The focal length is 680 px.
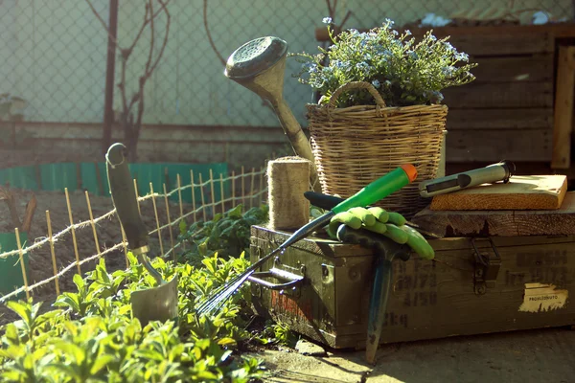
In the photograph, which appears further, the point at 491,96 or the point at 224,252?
the point at 491,96

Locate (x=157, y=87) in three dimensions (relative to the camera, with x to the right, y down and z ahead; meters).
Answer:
(-1.17, -0.94, 6.15)

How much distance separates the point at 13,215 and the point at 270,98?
154 centimetres

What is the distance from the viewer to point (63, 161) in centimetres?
612

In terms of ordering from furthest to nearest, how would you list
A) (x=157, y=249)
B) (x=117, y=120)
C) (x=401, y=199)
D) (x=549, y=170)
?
(x=117, y=120) > (x=549, y=170) > (x=157, y=249) > (x=401, y=199)

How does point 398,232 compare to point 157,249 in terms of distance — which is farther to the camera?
point 157,249

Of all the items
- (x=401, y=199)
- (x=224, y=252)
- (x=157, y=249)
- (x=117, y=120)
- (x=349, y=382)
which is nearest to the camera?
(x=349, y=382)

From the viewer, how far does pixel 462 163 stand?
5.06 metres

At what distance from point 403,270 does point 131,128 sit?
4182 mm

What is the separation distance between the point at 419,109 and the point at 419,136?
0.36 feet

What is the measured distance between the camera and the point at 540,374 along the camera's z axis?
220 cm

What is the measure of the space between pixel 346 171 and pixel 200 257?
108 centimetres

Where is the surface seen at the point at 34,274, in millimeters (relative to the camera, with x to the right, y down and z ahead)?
(-1322, 432, 3545)

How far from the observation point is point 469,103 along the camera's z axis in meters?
4.98

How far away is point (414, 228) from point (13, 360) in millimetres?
1388

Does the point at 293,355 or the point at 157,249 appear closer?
the point at 293,355

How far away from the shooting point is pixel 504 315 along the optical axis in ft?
8.31

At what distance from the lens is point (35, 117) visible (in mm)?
6344

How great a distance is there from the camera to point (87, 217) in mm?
4656

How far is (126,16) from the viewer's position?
612 cm

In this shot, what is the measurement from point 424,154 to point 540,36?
2716 mm

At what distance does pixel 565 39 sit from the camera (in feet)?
16.3

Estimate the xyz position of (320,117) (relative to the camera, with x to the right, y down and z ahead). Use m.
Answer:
(0.13, -0.30, 2.70)
